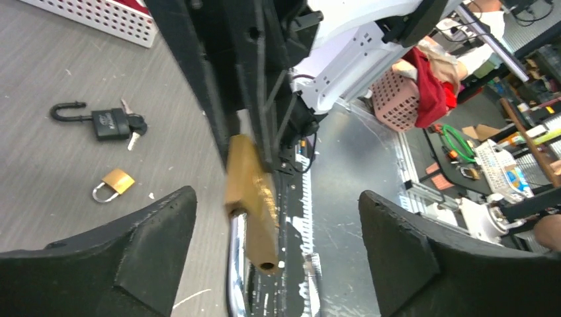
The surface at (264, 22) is 0.388 m above the tabletop.
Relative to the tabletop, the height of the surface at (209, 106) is 0.343 m.
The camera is 0.467 m above the tabletop.
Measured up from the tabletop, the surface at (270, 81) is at 0.367 m.
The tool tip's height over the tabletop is 0.354 m.
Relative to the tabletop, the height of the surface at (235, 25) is 0.379 m.
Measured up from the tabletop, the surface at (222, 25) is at 0.368 m.
